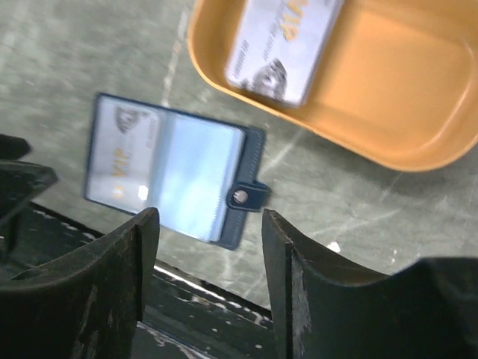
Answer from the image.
Width of the card holder please.
(A) 1.1 inches
(B) 3.9 inches
(C) 7.4 inches
(D) 2.0 inches
B
What distance separates the credit card seen at (285, 26) from the orange tray seen at (420, 70)?
(A) 2.1 inches
(B) 3.8 inches
(C) 0.7 inches
(D) 1.2 inches
B
Guess how far the orange tray is from the lens.
(A) 8.5 inches
(B) 5.1 inches
(C) 14.3 inches
(D) 3.0 inches
A
Tell which is farther away: the card holder or the credit card seen at (285, 26).
(A) the card holder
(B) the credit card
A
